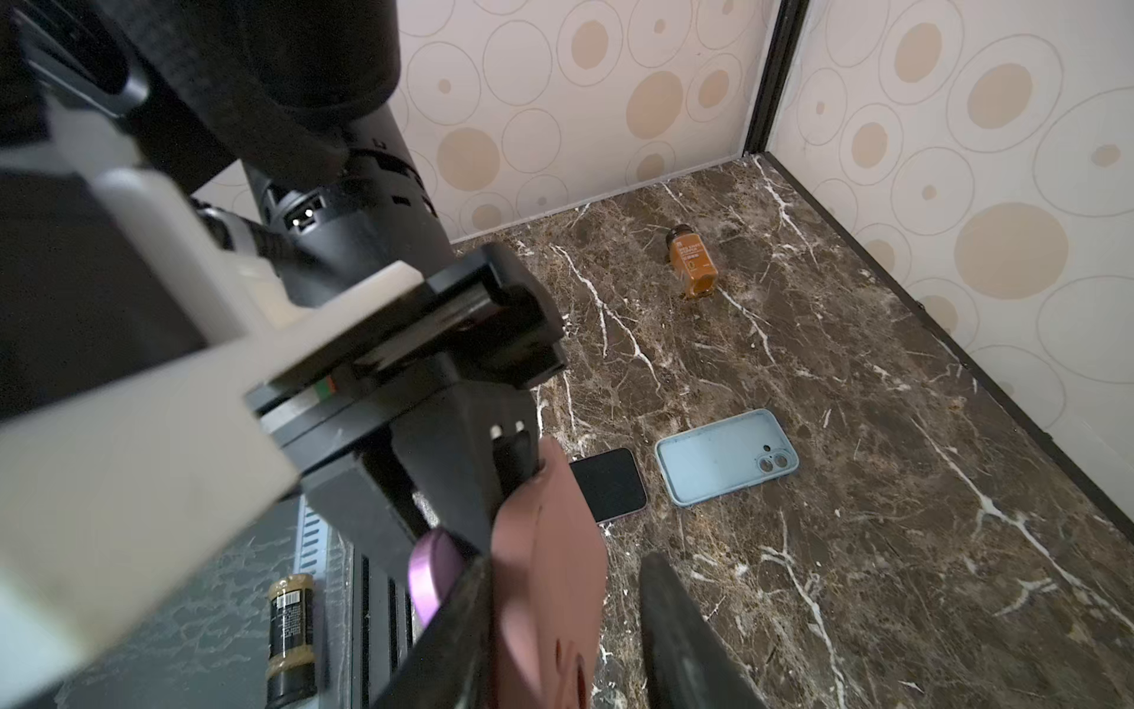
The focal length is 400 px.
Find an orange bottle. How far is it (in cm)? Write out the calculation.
Pixel: (691, 259)
Edges: (677, 225), (704, 293)
Size in the image = √((704 - 677)² + (293 - 225)²) = 73 px
Physical size ≈ 11.1 cm
Distance = focal length × physical size / size in the image = 400 × 11.1 / 73 = 60.8 cm
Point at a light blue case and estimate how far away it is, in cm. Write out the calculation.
Pixel: (726, 456)
Edges: (663, 476), (786, 436)
Size in the image = √((786 - 663)² + (476 - 436)²) = 129 px
Physical size ≈ 15.2 cm
Distance = focal length × physical size / size in the image = 400 × 15.2 / 129 = 47.1 cm
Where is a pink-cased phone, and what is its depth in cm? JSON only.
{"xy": [549, 550], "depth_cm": 10.3}
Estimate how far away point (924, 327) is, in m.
0.527
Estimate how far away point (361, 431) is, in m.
0.104
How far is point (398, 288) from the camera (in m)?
0.098
